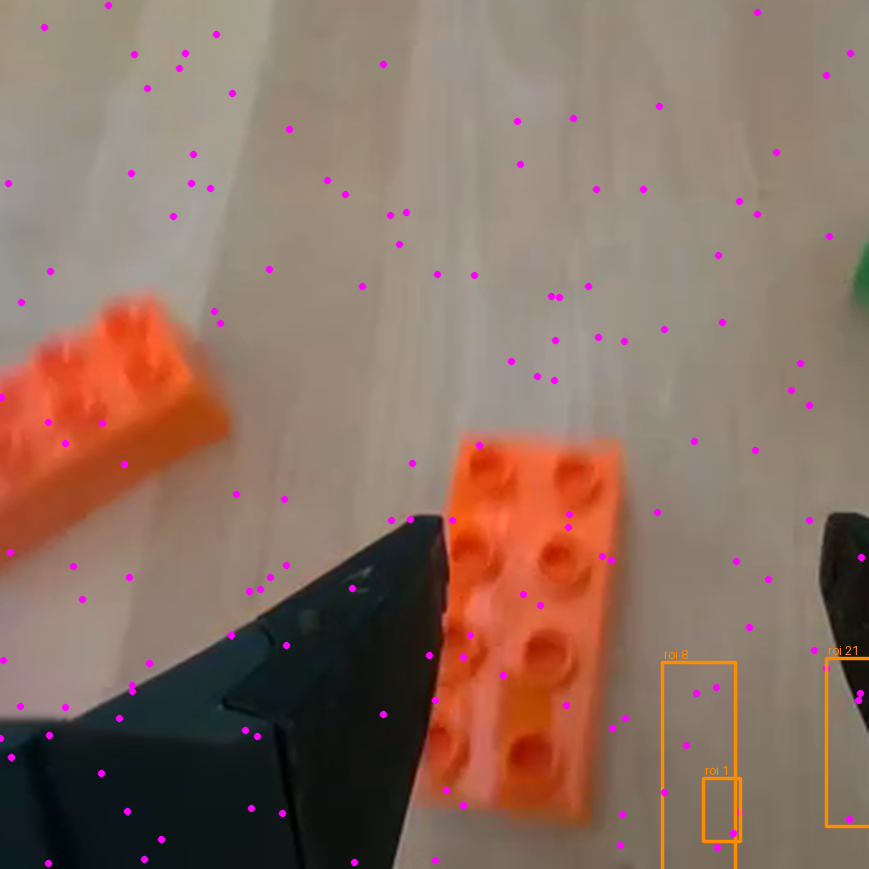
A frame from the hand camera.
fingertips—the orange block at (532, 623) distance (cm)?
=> 3.5cm.
